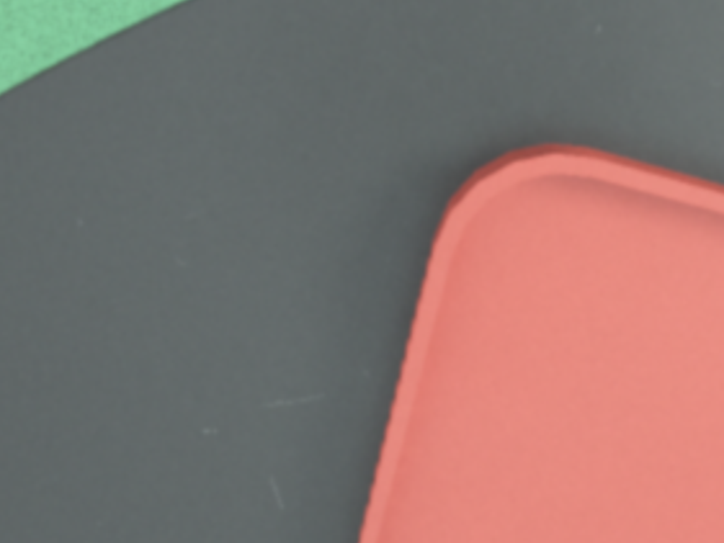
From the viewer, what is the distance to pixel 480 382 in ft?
0.801

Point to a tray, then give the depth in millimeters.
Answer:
(704, 436), 242 millimeters

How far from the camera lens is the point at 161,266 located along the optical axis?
24.7cm

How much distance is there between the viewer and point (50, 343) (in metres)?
0.264

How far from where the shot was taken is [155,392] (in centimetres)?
26.5

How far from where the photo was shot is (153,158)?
0.235 metres

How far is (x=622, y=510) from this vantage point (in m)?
0.257
